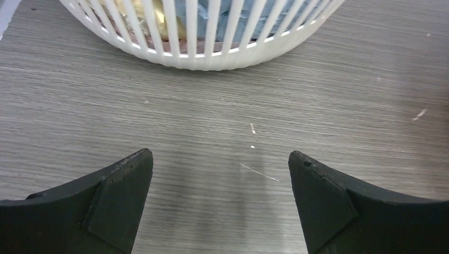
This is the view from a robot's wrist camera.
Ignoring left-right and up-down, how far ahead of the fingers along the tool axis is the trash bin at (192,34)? 59 millimetres
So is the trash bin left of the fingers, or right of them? Left
